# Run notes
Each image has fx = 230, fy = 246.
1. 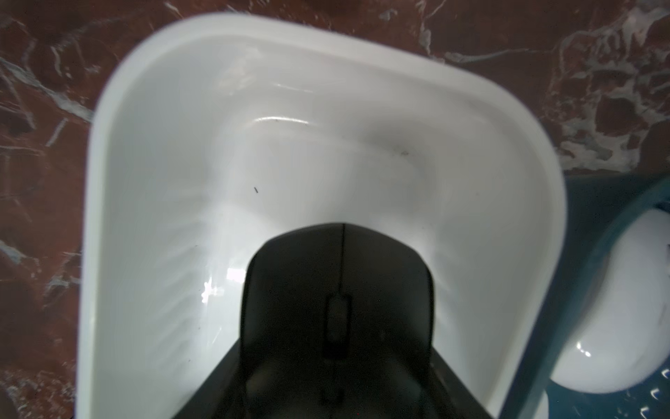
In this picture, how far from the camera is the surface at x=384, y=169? 0.138 m
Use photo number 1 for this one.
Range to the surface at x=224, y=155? 0.134 m
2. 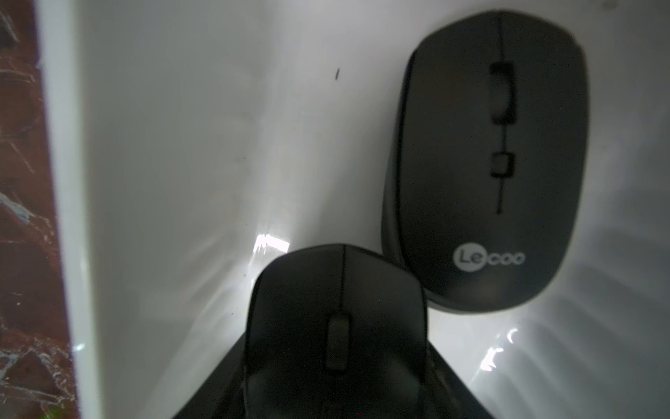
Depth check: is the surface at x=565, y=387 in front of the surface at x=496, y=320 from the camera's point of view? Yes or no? Yes
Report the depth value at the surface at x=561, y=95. 0.068 m
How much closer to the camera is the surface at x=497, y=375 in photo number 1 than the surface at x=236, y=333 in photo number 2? 0.039 m
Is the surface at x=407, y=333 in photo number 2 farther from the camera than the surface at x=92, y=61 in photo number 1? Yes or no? No
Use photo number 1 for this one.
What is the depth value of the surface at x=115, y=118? 0.086 m
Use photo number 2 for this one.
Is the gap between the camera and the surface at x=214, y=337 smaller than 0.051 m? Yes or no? No
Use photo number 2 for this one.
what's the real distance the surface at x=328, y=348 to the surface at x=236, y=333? 0.083 m
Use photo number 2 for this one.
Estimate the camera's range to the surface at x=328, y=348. 0.070 m
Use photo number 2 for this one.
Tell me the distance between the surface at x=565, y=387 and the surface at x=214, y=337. 0.154 m
